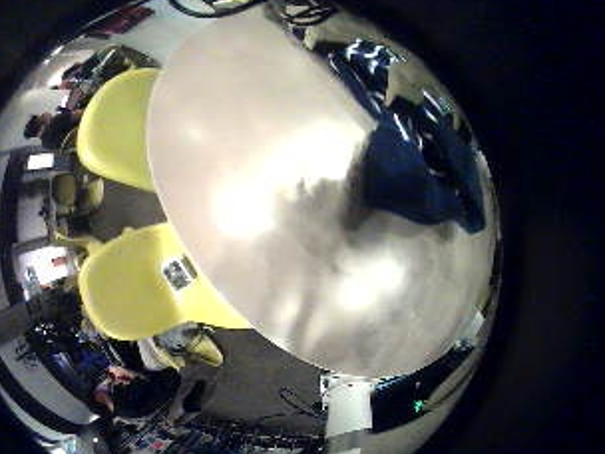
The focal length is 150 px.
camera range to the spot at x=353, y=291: 156 mm
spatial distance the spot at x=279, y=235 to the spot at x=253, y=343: 1254 mm
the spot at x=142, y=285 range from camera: 326 mm
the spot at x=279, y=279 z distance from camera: 152 mm
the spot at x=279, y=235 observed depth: 149 mm
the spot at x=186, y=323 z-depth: 683 mm
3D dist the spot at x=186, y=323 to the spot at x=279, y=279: 1117 mm
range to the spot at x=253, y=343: 940 mm
